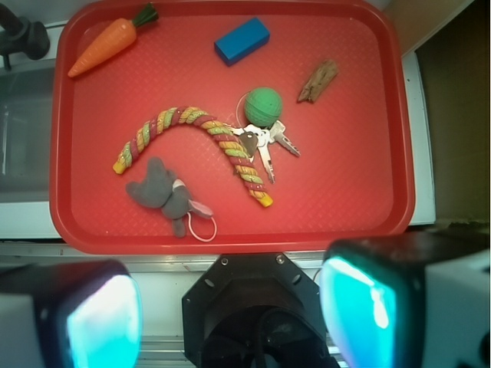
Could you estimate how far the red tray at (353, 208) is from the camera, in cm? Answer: 28.4
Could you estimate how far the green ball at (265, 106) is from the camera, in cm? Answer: 26.0
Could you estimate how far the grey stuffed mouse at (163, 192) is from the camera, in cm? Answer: 24.7
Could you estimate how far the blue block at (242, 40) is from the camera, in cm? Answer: 28.1
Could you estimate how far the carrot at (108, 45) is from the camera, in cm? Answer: 27.6
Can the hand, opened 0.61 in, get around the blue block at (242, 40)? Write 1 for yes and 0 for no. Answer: 0
